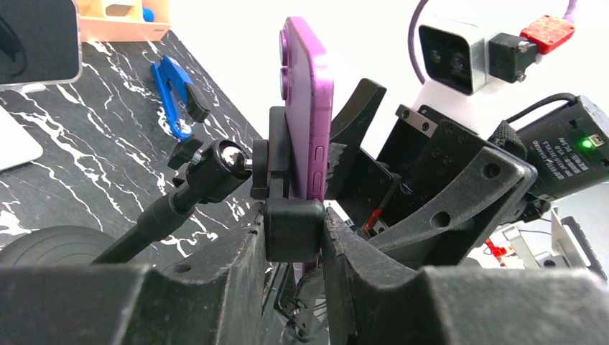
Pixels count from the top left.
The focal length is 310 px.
Give the depth of pixel (161, 220) relative to the camera. Measure in cm. Answer in JSON.
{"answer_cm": 20.6}
What depth would a depth sensor at the camera report for pixel (113, 200)? Measure in cm. Answer in JSON.
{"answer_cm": 32.0}
I need to know which is nearer the camera, pixel (595, 146) or pixel (62, 239). Answer in JSON.
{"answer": "pixel (595, 146)"}
